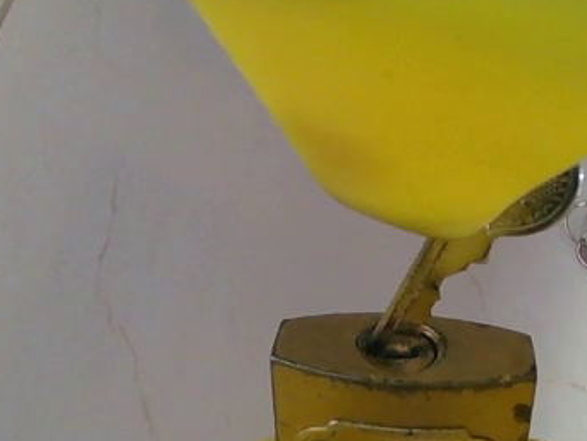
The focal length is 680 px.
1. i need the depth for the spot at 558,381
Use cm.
Around 21.1 cm.
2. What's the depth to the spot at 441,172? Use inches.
Around 2.0 in.
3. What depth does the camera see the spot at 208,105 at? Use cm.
Around 37.2 cm.
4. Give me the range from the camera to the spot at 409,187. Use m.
Around 0.056 m.
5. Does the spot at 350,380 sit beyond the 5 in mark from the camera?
No.
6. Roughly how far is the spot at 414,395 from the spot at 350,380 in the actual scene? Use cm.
Around 0.7 cm.
